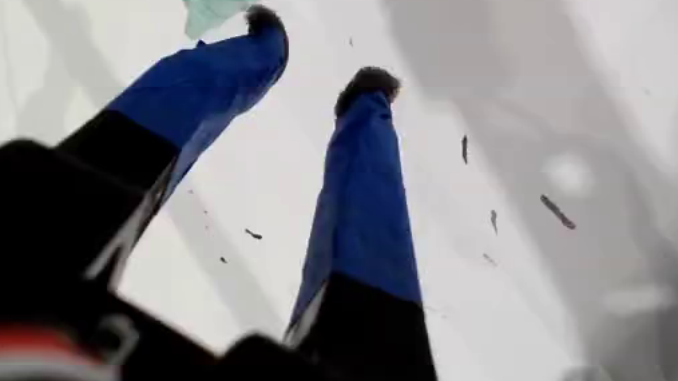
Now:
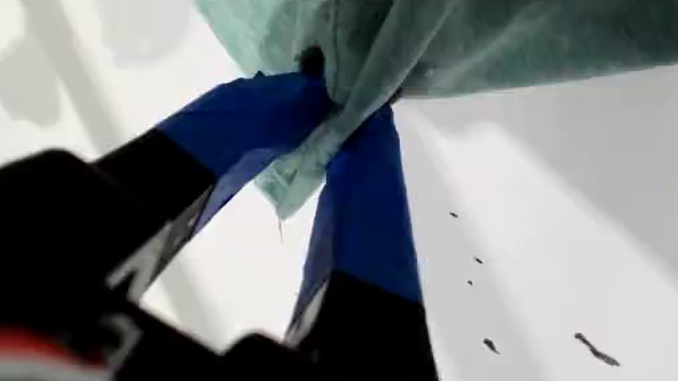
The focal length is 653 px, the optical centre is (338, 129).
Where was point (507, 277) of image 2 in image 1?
[223, 186]
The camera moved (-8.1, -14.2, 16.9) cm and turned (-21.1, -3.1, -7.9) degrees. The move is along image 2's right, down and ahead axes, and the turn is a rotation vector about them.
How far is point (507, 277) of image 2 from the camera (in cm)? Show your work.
In image 1: (223, 186)
Lens distortion: small
Corrected for the turn = (223, 186) rotated by (21.1, 3.1, 7.9) degrees = (266, -73)
Shift in y = -73 - 277 = -350 px
Pixels from centre = -73 - 129 = -202 px
Depth = (focal length × move down - pixels from centre × move ahead) / shift = (653 × (-14.2) - (-202) × 16.9) / (-350) = (-9272.6 - (-3413.8)) / (-350) = -5858.8 / (-350) = 16.7 cm
